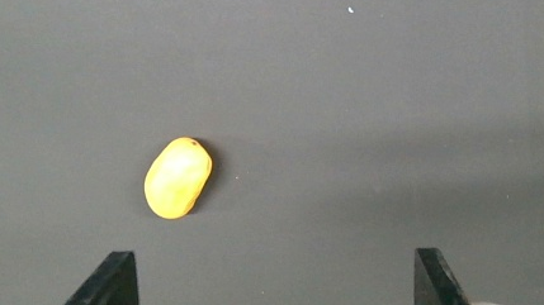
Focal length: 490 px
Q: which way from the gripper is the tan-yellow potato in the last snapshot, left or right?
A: left
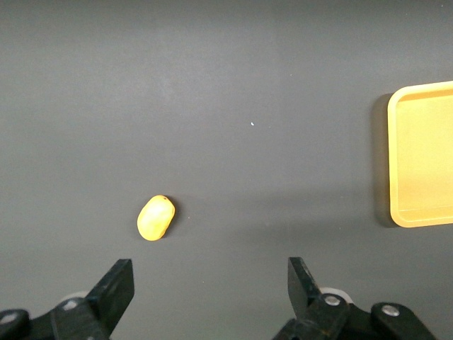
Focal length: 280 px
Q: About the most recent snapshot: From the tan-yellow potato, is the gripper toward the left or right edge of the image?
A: right
